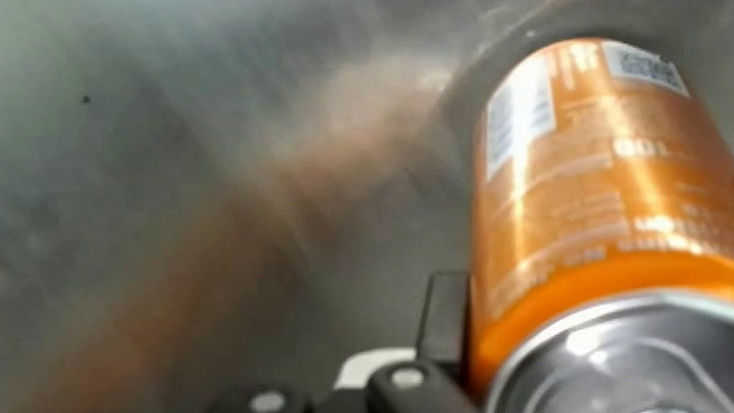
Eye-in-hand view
What's the distance from my viewpoint to the red can at (630, 171)? Use a full sentence.
The red can at (630, 171) has a depth from the camera of 14.3 centimeters.
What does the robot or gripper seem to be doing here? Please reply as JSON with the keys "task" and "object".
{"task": "apparently handling or reaching for a drink can", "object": "can"}
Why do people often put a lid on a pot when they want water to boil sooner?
A lid traps heat and steam, so the water warms up faster.
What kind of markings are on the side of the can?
Pale printed text and label panels
How far off is the red can at (630, 171) from the surface at (629, 174)? Use a full sentence.
distance from the surface at (629, 174) to the red can at (630, 171) is roughly 0.1 centimeters
Pick the farther one: the surface at (164, 222) or the surface at (43, 228). Use a full sentence.
Looking at the surface at (164, 222) and the surface at (43, 228), the one further back is the surface at (164, 222).
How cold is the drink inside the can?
I can't tell its temperature from a photo.
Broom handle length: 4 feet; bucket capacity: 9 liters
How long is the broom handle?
4 feet
